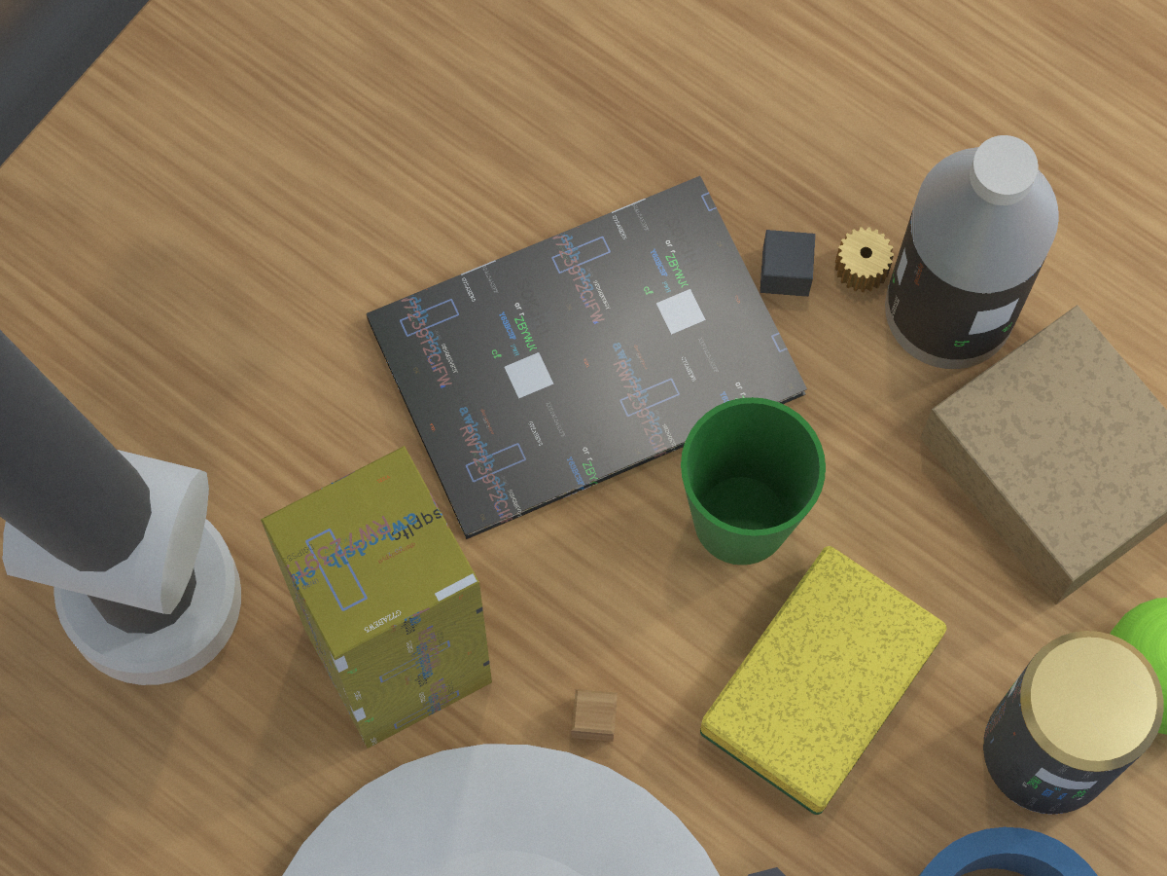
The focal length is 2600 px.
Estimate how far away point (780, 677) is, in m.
1.296
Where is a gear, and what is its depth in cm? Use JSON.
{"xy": [864, 259], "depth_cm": 137.3}
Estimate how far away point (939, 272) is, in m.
1.267
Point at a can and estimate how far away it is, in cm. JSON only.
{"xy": [1073, 722], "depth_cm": 119.3}
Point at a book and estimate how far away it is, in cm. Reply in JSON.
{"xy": [582, 354], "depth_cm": 136.8}
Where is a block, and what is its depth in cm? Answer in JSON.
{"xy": [788, 263], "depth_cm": 136.6}
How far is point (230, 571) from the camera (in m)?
1.306
